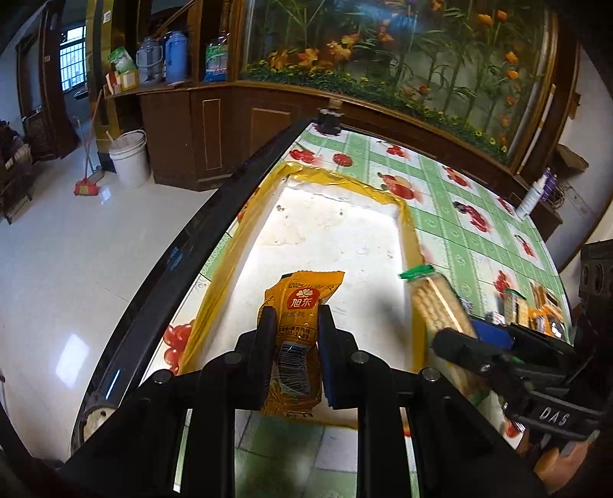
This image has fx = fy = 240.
Which of these two is further from the camera: the spot at (177,301), the spot at (219,76)?
A. the spot at (219,76) B. the spot at (177,301)
Answer:
A. the spot at (219,76)
What's the distance to the spot at (350,403) from the camera position?
A. 11.8 centimeters B. 6.4 centimeters C. 3.5 centimeters
Answer:
B. 6.4 centimeters
The spot at (233,296): more than 30 centimeters from the lens or not?
A. Yes B. No
Answer:
B. No
I want to know how far the spot at (112,154) is from the camera.
A. 123.9 centimeters B. 269.0 centimeters
Answer:
A. 123.9 centimeters
